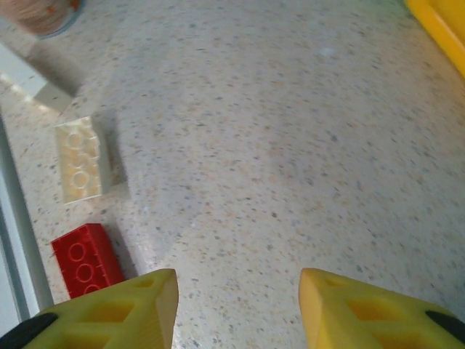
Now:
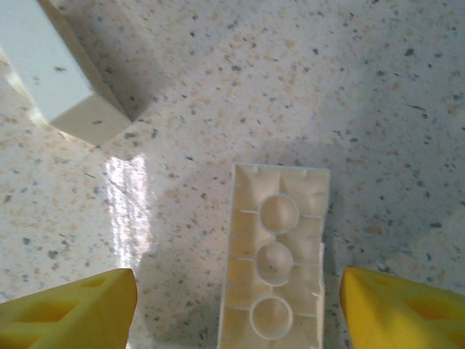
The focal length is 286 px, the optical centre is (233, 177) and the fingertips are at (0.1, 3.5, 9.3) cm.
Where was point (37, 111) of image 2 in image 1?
[27, 97]
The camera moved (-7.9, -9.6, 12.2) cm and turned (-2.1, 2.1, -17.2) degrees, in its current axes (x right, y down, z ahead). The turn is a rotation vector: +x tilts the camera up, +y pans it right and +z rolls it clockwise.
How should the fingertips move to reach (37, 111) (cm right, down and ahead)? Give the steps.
In image 1: (27, 97)
Lens distortion: small
Corrected for the turn = (27, 97) rotated by (2.1, -2.1, 17.2) degrees = (44, 22)
Shift in y = 22 - 111 = -89 px
Pixels from centre = 22 - 177 = -155 px
Depth = (focal length * move down - pixels from centre * move ahead) / shift = (286 * (-9.6) - (-155) * 12.2) / (-89) = (-2745.6 - (-1891)) / (-89) = -854.6 / (-89) = 9.6 cm
Right of the camera = (x - centre x) * depth / focal length = (37 - 233) * 9.6 / 286 = -6.6 cm
Down from the camera = (y - centre y) * depth / focal length = (111 - 177) * 9.6 / 286 = -2.2 cm
From the fingertips = (right, down, depth) - fingertips = (-6.6, -2.2, 9.6) - (0.1, 3.5, 9.3) = (-6.7, -5.7, 0.3) cm
Between the fingers? no
